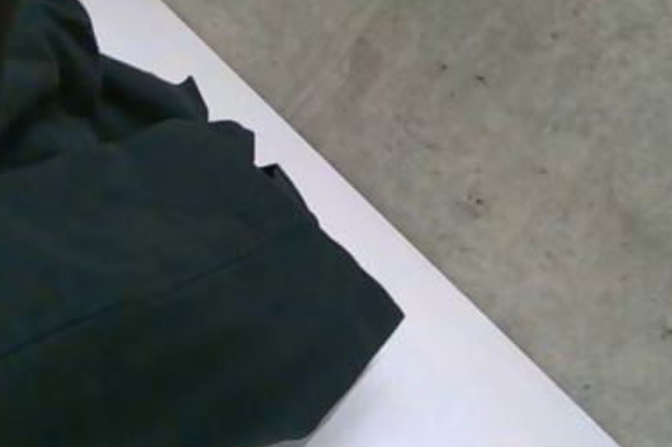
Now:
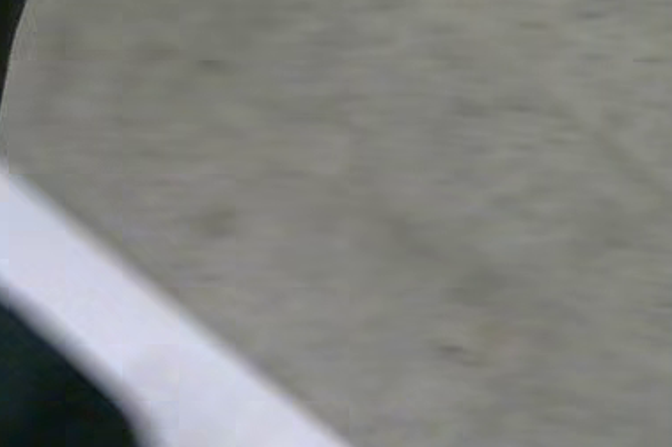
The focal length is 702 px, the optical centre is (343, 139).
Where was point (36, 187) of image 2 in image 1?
[335, 167]
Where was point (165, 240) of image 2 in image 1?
[432, 216]
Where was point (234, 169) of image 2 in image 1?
[492, 164]
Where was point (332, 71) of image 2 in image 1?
[580, 89]
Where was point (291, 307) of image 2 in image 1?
[531, 280]
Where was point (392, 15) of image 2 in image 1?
[636, 45]
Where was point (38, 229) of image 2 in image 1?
[340, 198]
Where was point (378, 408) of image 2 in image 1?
[600, 373]
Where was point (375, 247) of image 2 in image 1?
[607, 237]
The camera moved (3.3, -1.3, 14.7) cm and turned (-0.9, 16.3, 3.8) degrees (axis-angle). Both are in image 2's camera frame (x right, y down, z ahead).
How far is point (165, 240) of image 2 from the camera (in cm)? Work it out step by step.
Same point in image 1: (432, 216)
Lens distortion: small
Corrected for the turn = (432, 216) rotated by (0.9, -16.3, -3.8) degrees = (236, 206)
Shift in x = 236 - 165 = 71 px
Pixels from centre = 236 - 343 = -107 px
Depth = (focal length * move right - pixels from centre * move ahead) / shift = (702 * 3.3 - (-107) * 14.7) / 71 = (2316.6 - (-1572.9)) / 71 = 3889.5 / 71 = 54.8 cm
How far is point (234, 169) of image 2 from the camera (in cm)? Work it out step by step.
Same point in image 1: (492, 164)
Lens distortion: small
Corrected for the turn = (492, 164) rotated by (0.9, -16.3, -3.8) degrees = (291, 149)
Shift in x = 291 - 234 = 57 px
Pixels from centre = 291 - 343 = -52 px
Depth = (focal length * move right - pixels from centre * move ahead) / shift = (702 * 3.3 - (-52) * 14.7) / 57 = (2316.6 - (-764.4)) / 57 = 3081 / 57 = 54.1 cm
